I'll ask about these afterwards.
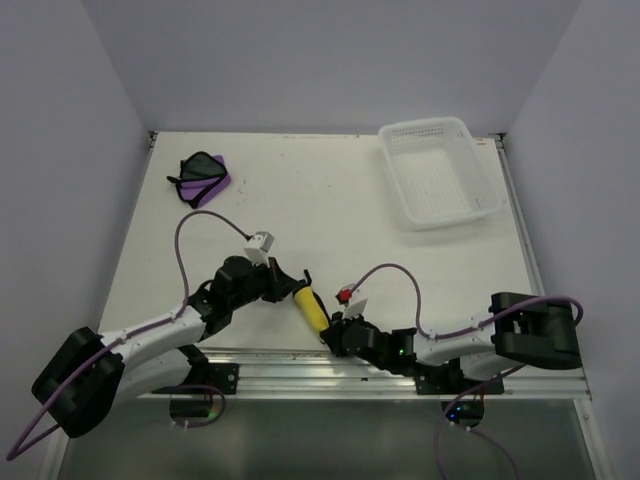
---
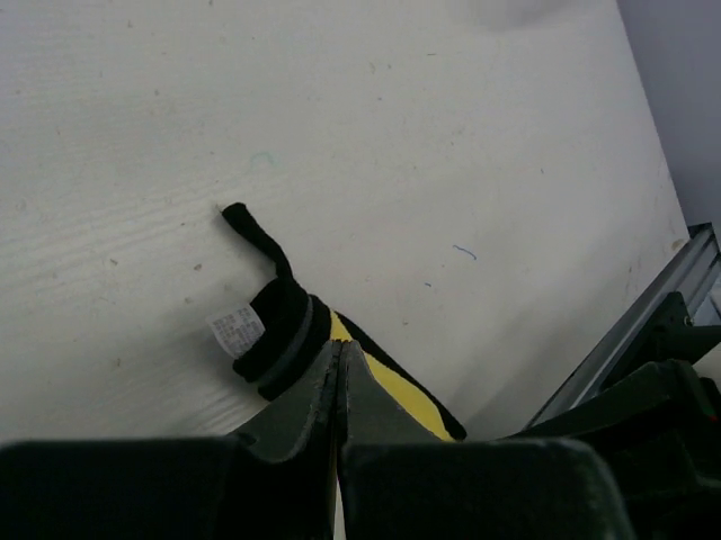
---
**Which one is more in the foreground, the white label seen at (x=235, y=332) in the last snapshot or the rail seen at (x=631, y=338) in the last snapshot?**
white label

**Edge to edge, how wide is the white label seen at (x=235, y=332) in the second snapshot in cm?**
2.1

